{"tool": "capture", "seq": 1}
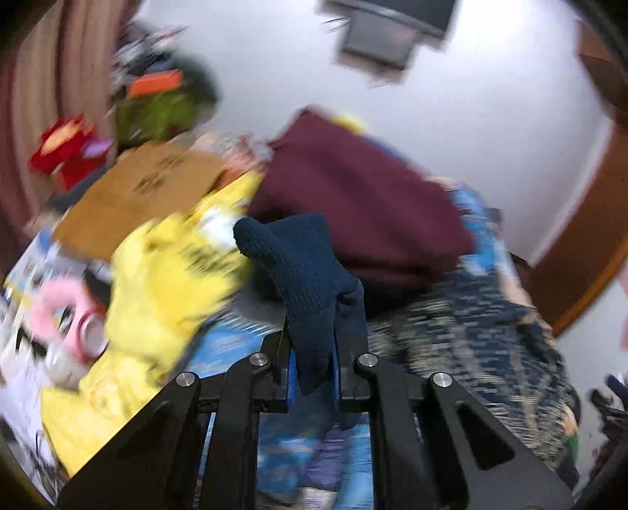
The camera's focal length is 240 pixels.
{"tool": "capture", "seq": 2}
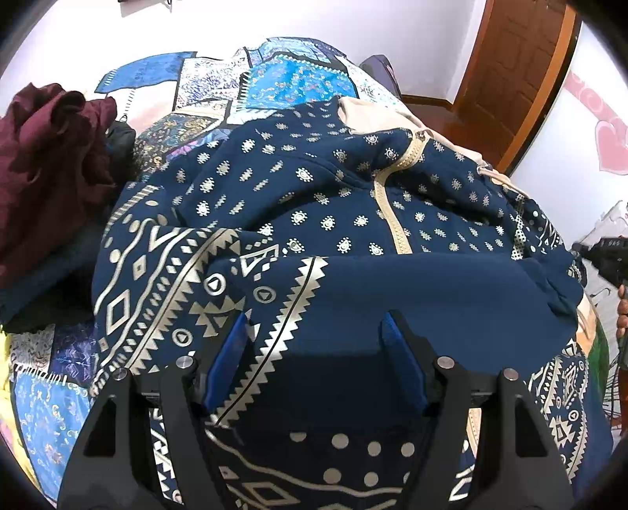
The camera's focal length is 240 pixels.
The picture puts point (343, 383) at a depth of 103 mm.
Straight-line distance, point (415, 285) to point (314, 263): 58 mm.
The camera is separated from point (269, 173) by 164 mm.
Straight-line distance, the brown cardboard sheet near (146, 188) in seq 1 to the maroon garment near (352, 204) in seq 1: 544 mm.
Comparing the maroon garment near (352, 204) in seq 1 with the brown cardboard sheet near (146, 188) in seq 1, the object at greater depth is the brown cardboard sheet.
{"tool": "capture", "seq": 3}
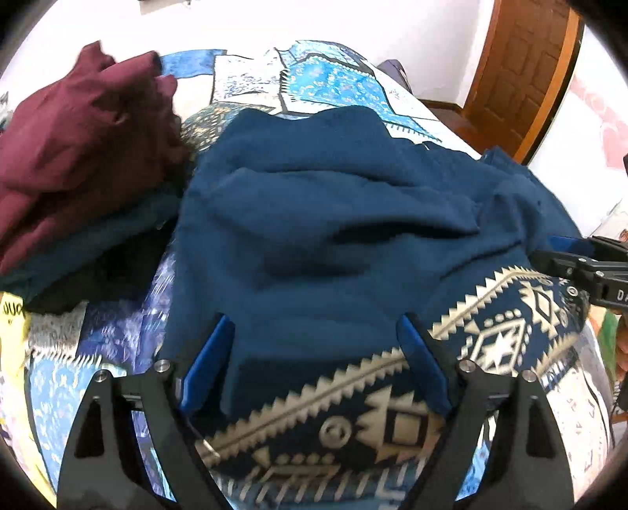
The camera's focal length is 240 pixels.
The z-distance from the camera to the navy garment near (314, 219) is 110 mm.
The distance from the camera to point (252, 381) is 92 mm.
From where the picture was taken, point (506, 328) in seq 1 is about 337 mm away.
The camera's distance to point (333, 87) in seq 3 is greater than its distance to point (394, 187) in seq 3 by 255 mm.
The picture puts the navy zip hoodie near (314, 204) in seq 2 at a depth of 176 mm.
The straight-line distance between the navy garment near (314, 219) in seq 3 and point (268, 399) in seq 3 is 82 mm.
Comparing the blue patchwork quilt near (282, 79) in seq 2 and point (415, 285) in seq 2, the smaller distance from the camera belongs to point (415, 285) in seq 2.
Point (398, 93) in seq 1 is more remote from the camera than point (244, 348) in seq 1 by 859 mm.
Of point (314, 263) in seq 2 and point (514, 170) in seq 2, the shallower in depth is point (314, 263) in seq 2.
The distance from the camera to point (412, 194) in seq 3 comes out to 120 mm.
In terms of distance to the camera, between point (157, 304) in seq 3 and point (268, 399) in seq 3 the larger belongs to point (157, 304) in seq 3.
